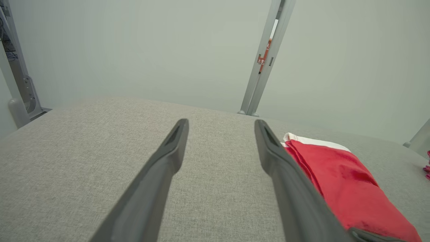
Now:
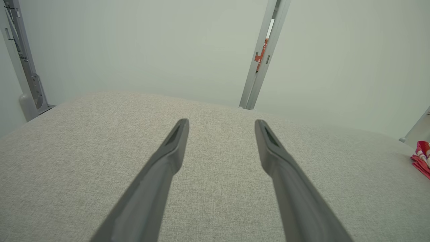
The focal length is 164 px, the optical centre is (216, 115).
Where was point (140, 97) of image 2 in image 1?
[135, 104]
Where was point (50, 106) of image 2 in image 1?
[44, 109]
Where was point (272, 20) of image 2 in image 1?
[276, 20]
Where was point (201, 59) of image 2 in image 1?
[201, 61]
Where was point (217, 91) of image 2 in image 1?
[218, 95]
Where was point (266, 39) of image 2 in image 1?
[269, 40]
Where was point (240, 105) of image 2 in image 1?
[242, 108]
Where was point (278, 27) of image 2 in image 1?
[282, 28]
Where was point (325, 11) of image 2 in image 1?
[331, 11]
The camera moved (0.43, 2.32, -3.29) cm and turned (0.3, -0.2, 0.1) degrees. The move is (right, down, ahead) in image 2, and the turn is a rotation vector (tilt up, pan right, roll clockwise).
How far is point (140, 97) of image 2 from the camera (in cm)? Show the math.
In image 1: (135, 104)
Lens distortion: small
With the camera's turn undone = (135, 104) rotated by (-0.3, 0.2, -0.1) degrees = (136, 105)
Shift in y = 105 − 97 = 8 px, too small to triangulate
Depth by eye ≈ 43.4 cm
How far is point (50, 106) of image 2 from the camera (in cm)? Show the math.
In image 1: (44, 109)
Lens distortion: too large to triangulate
Depth by eye ≈ 81.5 cm
